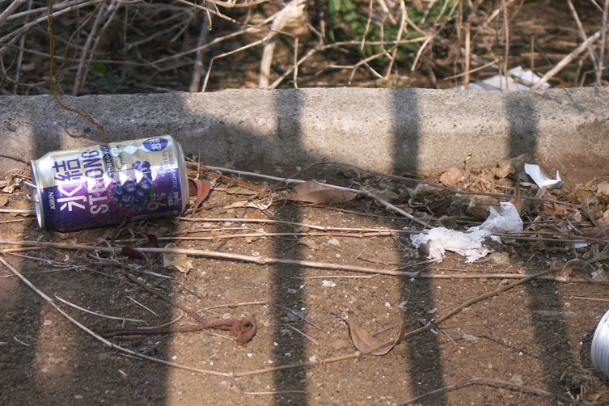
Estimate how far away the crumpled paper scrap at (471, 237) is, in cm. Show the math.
Edge pixels: (416, 247), (518, 211)
True span ≈ 31.8 cm
Span in the image = √((518 − 416)² + (247 − 211)²) = 108 px
Focal length ≈ 880 px
Depth = focal length × true span / span in the image = 880 × 31.8 / 108 = 259.1 cm
